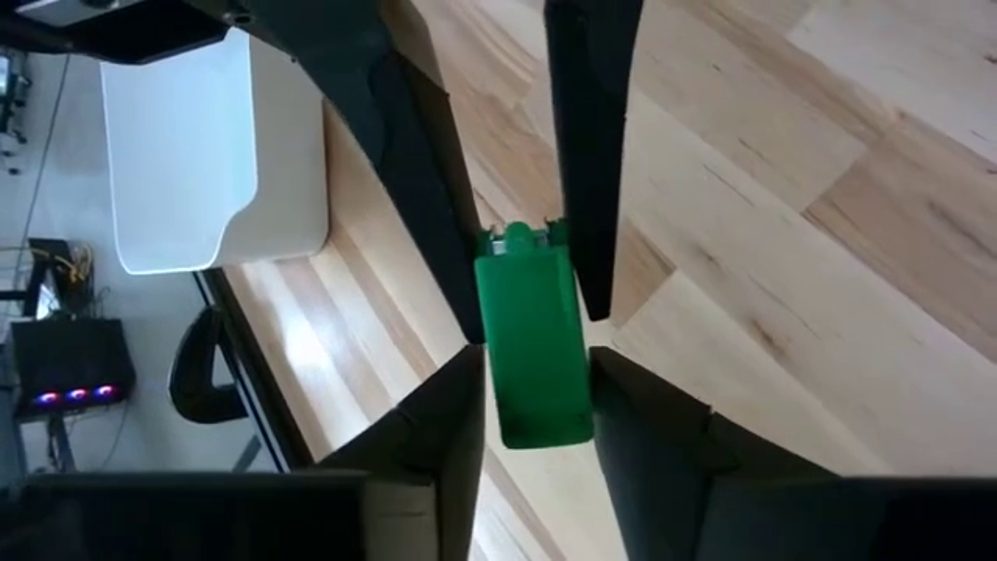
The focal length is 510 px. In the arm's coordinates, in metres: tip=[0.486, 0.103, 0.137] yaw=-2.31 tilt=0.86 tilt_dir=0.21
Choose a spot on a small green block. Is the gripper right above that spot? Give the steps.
Small green block: pixel (531, 314)
Going straight down, the gripper lands at: (737, 356)
Offset right in the picture ≈ 0.015 m (measured in the arm's xy plane; from this camera angle, the point appears left of the landing spot)
Offset up in the picture ≈ 0.012 m
Picture right, in the arm's axes = (cos(yaw), sin(yaw)) = (cos(-2.31), sin(-2.31)) = (-0.674, -0.739)
Picture up, in the arm's axes = (-sin(yaw), cos(yaw)) = (0.739, -0.674)
Move = offset right × picture right + offset up × picture up = 0.015 × (-0.674, -0.739) + 0.012 × (0.739, -0.674) = (-0.001, -0.019) m
Goal = tip + move = (0.486, 0.103) + (-0.001, -0.019) = (0.485, 0.084) m
Length of the move = √((-0.001)² + (-0.019)²) = 0.019 m
Lined up (within 0.02 m)? 0.019 < 0.02, so yes
